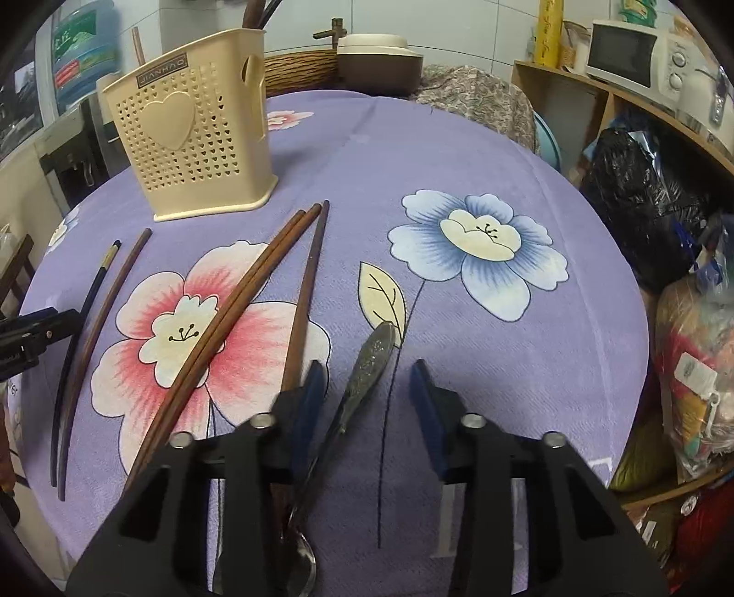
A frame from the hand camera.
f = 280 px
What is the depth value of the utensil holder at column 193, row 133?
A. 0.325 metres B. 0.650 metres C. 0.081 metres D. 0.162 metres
D.
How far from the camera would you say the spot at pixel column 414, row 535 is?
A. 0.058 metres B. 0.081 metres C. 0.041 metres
B.
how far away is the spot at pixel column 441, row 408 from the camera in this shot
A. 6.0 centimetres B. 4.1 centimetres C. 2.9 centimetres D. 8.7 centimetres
D.
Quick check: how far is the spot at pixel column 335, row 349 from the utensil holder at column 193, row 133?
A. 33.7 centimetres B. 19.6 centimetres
B.
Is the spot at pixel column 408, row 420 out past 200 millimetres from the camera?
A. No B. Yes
A.
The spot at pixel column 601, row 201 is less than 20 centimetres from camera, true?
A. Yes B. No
B.
